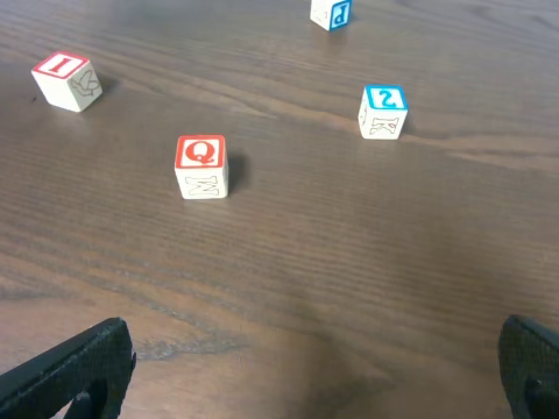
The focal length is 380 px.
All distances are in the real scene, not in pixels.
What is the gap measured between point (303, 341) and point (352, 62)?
275 mm

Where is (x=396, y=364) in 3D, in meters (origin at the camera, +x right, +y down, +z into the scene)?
(0.063, 0.084, 0.199)

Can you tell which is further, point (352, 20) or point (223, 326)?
point (352, 20)

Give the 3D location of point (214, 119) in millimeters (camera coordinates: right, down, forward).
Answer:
(-52, -73, 310)

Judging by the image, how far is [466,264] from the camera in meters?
0.234

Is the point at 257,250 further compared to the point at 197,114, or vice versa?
the point at 197,114

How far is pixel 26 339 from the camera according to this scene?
0.206 metres

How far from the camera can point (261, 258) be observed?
0.773 ft

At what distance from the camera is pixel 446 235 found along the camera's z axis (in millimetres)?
247

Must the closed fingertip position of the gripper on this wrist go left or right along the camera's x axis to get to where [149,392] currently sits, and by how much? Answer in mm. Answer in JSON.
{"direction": "left", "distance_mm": 71}

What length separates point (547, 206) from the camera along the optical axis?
263 mm

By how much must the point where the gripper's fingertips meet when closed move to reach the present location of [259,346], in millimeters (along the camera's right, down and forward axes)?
(-18, 39, 110)

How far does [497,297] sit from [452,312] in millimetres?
33

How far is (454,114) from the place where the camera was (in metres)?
0.323

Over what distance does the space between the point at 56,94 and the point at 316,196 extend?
0.711 feet

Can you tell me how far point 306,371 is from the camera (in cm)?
19.7

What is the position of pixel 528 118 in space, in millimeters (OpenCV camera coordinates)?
(225, -83, 322)

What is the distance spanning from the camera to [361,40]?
39.0cm

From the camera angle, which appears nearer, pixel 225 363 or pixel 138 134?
pixel 225 363

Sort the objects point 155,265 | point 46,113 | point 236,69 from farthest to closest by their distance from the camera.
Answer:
point 236,69
point 46,113
point 155,265

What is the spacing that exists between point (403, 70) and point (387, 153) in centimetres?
11.9

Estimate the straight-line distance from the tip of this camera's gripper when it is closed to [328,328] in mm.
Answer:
122

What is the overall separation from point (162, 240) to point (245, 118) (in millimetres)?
125

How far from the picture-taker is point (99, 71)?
344 mm

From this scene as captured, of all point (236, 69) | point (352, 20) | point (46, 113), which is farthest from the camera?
point (352, 20)

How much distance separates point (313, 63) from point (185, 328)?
0.881 feet

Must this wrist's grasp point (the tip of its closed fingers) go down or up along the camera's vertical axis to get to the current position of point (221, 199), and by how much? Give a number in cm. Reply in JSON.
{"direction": "up", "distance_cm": 4.1}
